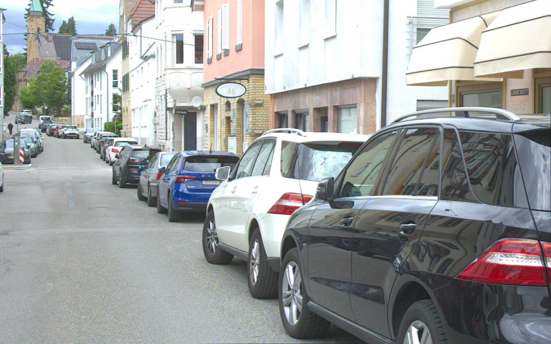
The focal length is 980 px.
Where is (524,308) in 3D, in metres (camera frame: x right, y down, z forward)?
(1.12, 0.62, 4.41)

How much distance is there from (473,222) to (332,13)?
17738mm

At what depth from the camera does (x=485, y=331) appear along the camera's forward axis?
439 cm

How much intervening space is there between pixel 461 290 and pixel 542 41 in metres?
6.48

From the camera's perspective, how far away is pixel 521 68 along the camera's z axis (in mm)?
10946

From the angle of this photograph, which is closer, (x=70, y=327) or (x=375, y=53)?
(x=70, y=327)

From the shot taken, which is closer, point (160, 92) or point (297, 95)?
point (297, 95)

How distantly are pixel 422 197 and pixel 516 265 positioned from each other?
1.11m

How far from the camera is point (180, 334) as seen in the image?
324 inches

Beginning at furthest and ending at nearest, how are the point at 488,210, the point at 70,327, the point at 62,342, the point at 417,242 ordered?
the point at 70,327, the point at 62,342, the point at 417,242, the point at 488,210

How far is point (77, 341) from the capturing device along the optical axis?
25.8 feet

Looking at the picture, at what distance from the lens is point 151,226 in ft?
61.3

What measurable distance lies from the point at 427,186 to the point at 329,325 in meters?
2.36

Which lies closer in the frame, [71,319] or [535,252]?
[535,252]

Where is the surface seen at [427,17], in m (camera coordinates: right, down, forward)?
(3.06, -2.99, 19.56)

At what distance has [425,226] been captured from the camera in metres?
5.25

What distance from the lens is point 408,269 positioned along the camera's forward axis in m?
5.40

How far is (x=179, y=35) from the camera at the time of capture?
53.4 metres

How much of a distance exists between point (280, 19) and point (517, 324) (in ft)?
76.8

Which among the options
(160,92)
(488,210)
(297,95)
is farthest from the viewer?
(160,92)

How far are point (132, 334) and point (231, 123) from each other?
29.2 meters

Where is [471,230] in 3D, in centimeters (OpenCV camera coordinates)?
(94, 29, 468)

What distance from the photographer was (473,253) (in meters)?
4.60
